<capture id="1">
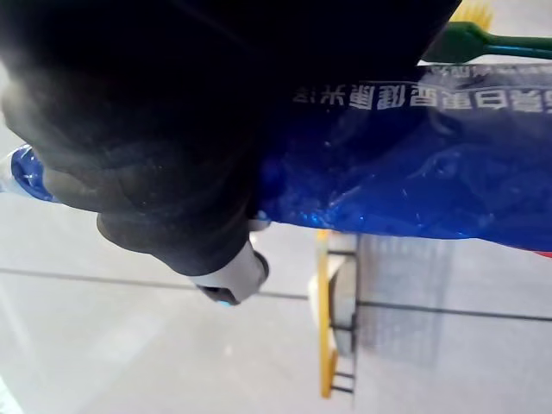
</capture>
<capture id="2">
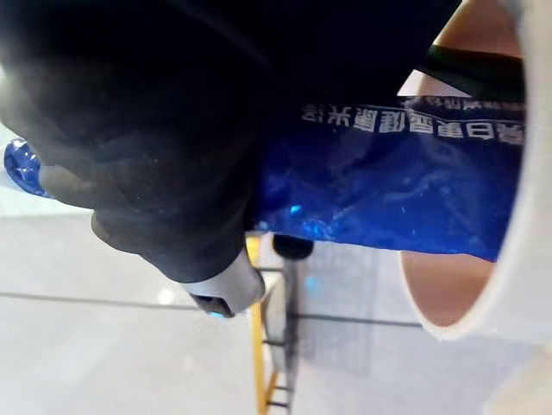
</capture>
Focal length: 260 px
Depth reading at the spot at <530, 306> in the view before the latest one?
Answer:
Looks like 39.4 cm.
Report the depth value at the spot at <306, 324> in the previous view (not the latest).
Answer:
The spot at <306, 324> in the previous view (not the latest) sits about 56.9 cm away.
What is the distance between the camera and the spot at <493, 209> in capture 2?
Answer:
Its depth is about 7.1 cm.
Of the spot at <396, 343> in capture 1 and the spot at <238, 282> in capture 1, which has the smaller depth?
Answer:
the spot at <238, 282> in capture 1
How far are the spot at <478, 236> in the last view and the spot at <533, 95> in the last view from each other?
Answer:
Close to 3.8 cm.
